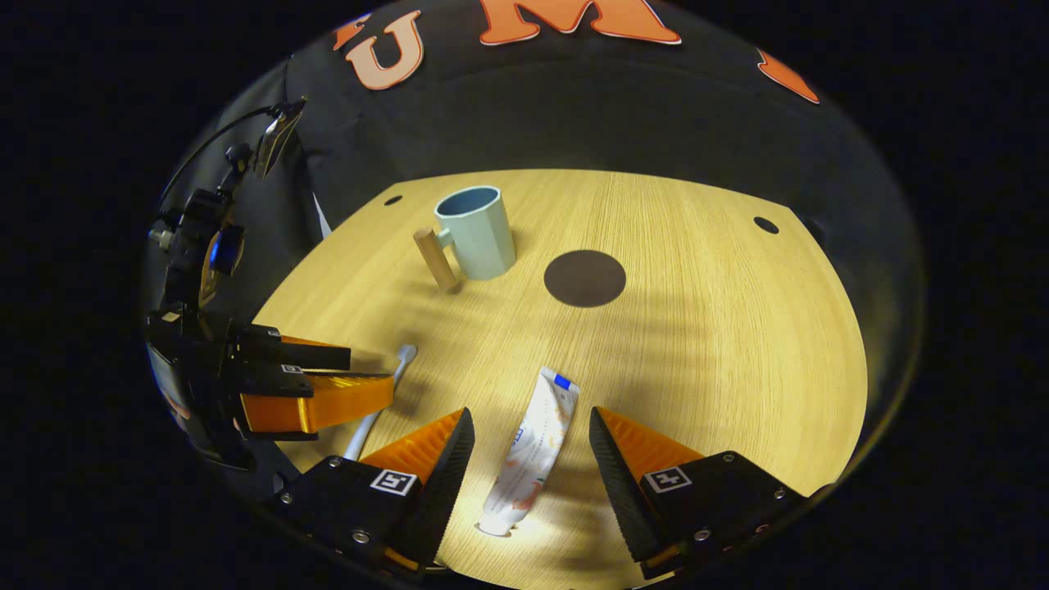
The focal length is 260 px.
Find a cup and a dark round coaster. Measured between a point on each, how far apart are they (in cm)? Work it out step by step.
Cup: at (460, 222), depth ≈ 26.5 cm
Dark round coaster: at (584, 277), depth ≈ 30.3 cm
Gap in the image plane ≈ 15.4 cm
Depth gap = 30.3 - 26.5 = 3.8 cm
Straight-line distance = sqrt(gap in the image plane^2 + depth gap^2) = sqrt(15.4^2 + 3.8^2) = 15.9 cm
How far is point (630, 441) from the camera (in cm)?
9.6
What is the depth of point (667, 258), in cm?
29.9
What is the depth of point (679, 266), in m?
0.287
